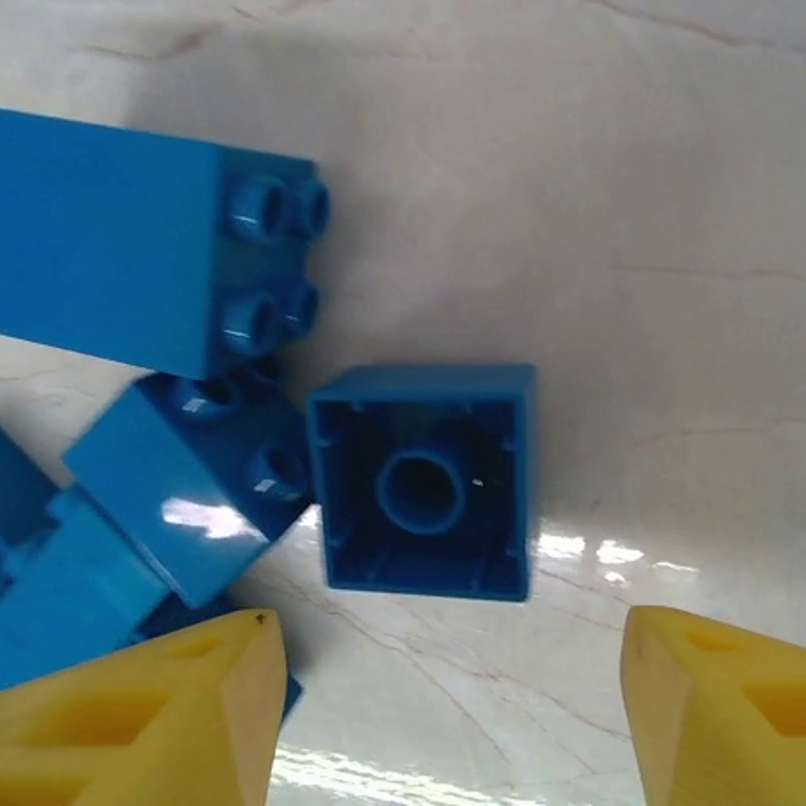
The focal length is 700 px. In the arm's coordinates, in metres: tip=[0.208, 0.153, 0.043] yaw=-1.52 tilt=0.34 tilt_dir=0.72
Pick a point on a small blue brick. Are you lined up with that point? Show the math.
Small blue brick: pixel (196, 464)
Going straight down, the gripper lands at: (465, 605)
Offset right in the picture ~ -0.037 m
Offset up in the picture ~ 0.023 m
Picture right, in the arm's axes = (cos(yaw), sin(yaw)) = (cos(-1.52), sin(-1.52)) = (0.051, -0.999)
Picture up, in the arm's axes = (-sin(yaw), cos(yaw)) = (0.999, 0.051)
Move = offset right * picture right + offset up * picture up = -0.037 * (0.051, -0.999) + 0.023 * (0.999, 0.051) = (0.021, 0.038) m
Goal = tip + move = (0.208, 0.153) + (0.021, 0.038) = (0.229, 0.191) m
Length of the move = sqrt(0.021**2 + 0.038**2) = 0.043 m
Lined up (within 0.02 m)? 0.043 >= 0.02, so no
